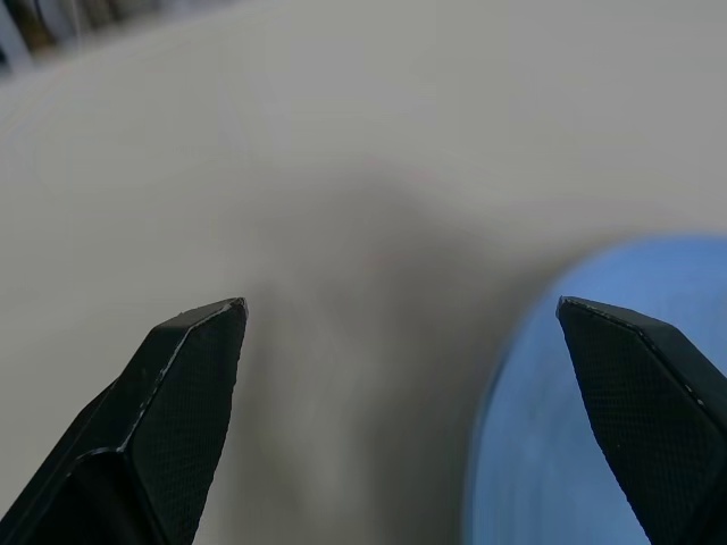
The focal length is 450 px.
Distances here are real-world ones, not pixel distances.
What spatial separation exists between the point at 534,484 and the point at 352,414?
4.5cm

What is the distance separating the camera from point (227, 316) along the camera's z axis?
9.4 cm

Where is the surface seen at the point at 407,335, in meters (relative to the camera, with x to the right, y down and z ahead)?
(0.012, 0.017, 0.126)

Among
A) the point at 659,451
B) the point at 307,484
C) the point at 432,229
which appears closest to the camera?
the point at 659,451

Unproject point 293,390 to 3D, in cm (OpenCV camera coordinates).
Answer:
(-1.7, 2.8, 11.1)

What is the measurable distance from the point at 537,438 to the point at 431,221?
0.075m

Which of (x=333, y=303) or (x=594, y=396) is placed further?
(x=333, y=303)

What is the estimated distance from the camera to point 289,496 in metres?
0.098

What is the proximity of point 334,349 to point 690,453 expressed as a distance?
79mm

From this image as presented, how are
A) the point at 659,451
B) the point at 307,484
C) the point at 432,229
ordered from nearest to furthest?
the point at 659,451 → the point at 307,484 → the point at 432,229

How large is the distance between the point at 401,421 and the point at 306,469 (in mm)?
26

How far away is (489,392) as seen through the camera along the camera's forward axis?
4.53 inches

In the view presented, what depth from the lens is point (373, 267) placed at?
0.137 metres

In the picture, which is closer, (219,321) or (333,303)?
(219,321)

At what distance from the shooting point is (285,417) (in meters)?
0.107

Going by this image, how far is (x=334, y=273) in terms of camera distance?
0.134 m

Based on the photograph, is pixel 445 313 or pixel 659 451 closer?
pixel 659 451

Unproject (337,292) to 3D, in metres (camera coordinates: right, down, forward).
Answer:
(-0.007, 0.005, 0.131)

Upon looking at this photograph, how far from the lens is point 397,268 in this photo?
139 millimetres

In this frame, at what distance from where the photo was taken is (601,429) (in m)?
0.082

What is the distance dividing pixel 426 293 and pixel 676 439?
7.8 cm

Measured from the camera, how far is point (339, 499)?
0.100 m
